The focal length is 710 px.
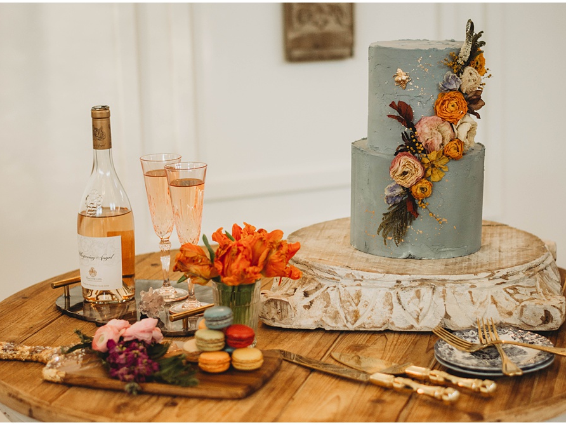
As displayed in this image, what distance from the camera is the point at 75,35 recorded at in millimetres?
2383

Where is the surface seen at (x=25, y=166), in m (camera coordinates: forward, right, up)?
(2.39, -0.87, 0.16)

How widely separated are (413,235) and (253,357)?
47 cm

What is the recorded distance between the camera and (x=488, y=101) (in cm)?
297

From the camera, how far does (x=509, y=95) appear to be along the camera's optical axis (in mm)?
2982

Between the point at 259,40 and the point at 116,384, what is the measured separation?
1.78m

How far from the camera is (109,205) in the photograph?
147 cm

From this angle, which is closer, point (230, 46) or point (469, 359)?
point (469, 359)

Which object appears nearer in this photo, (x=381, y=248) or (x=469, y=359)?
(x=469, y=359)

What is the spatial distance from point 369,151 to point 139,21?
1346 mm

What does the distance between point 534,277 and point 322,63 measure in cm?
155

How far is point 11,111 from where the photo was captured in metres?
2.34

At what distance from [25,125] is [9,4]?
384 mm

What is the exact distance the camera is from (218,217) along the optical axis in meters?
2.75

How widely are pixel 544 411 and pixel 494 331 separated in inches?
8.0

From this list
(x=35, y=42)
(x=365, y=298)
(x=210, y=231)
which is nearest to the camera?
(x=365, y=298)

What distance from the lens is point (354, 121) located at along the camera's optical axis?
2827 mm

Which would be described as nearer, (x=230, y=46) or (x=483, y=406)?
(x=483, y=406)

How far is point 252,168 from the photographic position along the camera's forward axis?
2746mm

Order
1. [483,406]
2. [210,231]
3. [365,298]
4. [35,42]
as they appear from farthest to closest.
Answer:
[210,231]
[35,42]
[365,298]
[483,406]

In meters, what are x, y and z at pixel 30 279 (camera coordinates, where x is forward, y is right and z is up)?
(2.50, -0.89, -0.23)

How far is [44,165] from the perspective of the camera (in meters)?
2.42

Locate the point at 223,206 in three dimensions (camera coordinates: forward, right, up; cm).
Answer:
(275, -23, 2)
